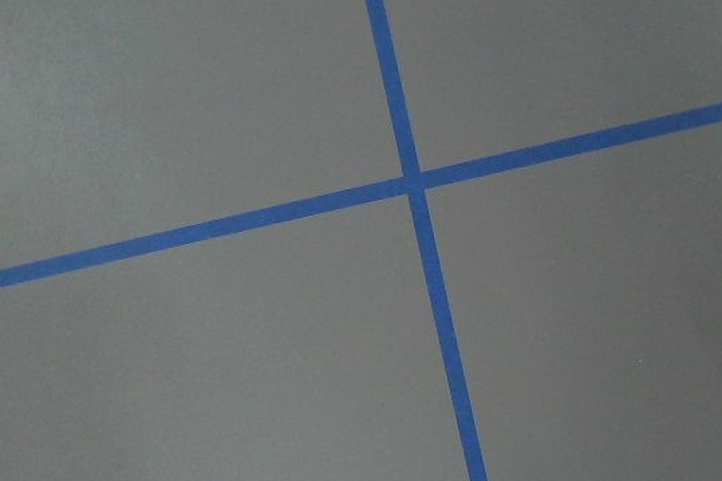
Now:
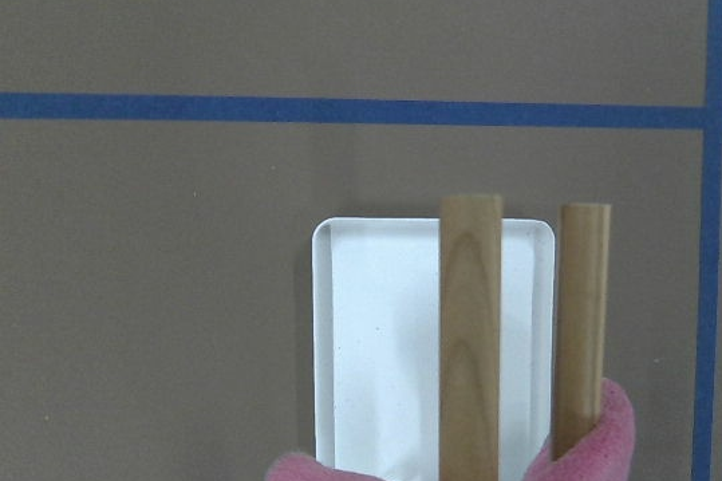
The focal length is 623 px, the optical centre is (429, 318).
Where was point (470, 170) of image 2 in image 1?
out of view
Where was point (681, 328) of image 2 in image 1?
out of view
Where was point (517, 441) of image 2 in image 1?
out of view
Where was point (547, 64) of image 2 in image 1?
out of view
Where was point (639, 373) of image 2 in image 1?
out of view
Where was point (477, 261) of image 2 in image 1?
out of view
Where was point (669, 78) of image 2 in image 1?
out of view
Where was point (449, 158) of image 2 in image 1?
out of view
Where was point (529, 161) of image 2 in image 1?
out of view
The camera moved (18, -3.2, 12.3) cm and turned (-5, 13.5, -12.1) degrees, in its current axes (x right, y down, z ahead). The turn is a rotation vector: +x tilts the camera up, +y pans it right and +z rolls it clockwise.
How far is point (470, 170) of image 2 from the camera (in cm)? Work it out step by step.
Same point in image 1: out of view, so can't triangulate
Depth by eye ≈ 27.5 cm
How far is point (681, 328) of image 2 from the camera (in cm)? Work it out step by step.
Same point in image 1: out of view, so can't triangulate
Depth by eye ≈ 30.0 cm
